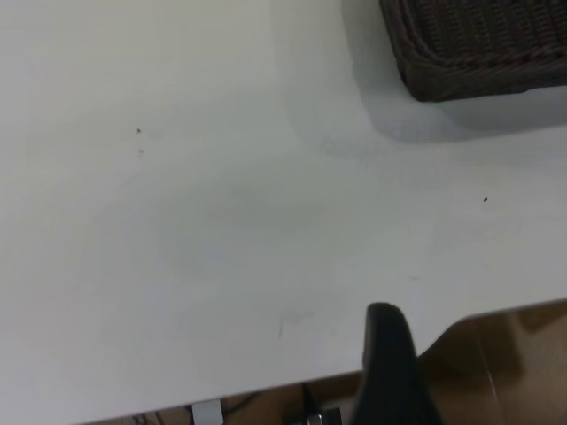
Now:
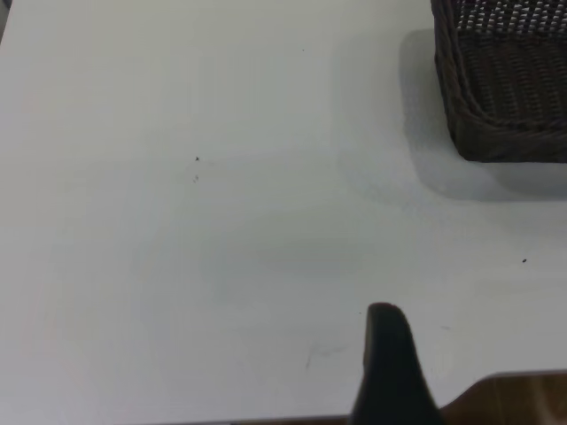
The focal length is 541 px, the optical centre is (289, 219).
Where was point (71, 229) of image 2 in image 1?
[12, 222]
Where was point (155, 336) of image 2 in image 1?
[119, 324]
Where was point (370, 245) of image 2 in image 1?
[330, 202]
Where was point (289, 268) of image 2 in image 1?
[250, 236]
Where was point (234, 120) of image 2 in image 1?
[172, 83]
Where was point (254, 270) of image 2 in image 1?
[214, 242]
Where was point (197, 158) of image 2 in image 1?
[138, 130]
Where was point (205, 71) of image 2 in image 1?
[134, 31]
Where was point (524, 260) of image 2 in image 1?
[485, 199]
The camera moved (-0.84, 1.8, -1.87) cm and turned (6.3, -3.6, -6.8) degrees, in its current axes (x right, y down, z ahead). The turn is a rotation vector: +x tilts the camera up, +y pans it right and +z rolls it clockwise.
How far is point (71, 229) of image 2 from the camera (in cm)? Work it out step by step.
In image 1: (12, 222)
Lens distortion: small
Without the rotation = (12, 222) rotated by (-6.3, 3.6, 6.8) degrees = (51, 251)
Shift in y = 251 - 229 = 22 px
Pixels from centre = 251 - 219 = 32 px
Depth = (focal length * move down - pixels from centre * move ahead) / shift = (541 * 1.8 - 32 * (-1.87)) / 22 = (973.8 - (-59.84)) / 22 = 1033.64 / 22 = 47.0 cm
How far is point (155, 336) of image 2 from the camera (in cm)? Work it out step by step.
In image 1: (119, 324)
Lens distortion: small
Without the rotation = (119, 324) rotated by (-6.3, 3.6, 6.8) degrees = (137, 365)
Shift in y = 365 - 336 = 29 px
Pixels from centre = 365 - 219 = 146 px
Depth = (focal length * move down - pixels from centre * move ahead) / shift = (541 * 1.8 - 146 * (-1.87)) / 29 = (973.8 - (-273.02)) / 29 = 1246.82 / 29 = 43.0 cm
